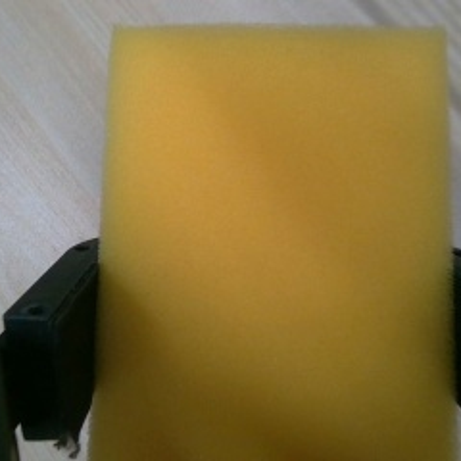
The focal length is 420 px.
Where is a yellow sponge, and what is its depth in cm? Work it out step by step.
Position in the image: (277, 239)
Edges: (102, 242), (448, 242)
Span in pixels = 448 - 102 = 346 px
Actual span ≈ 6.5 cm
Distance = focal length · actual span / span in pixels = 420 · 6.5 / 346 = 7.9 cm
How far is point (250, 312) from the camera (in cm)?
7.6
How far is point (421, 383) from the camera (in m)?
0.076
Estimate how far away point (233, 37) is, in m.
0.079
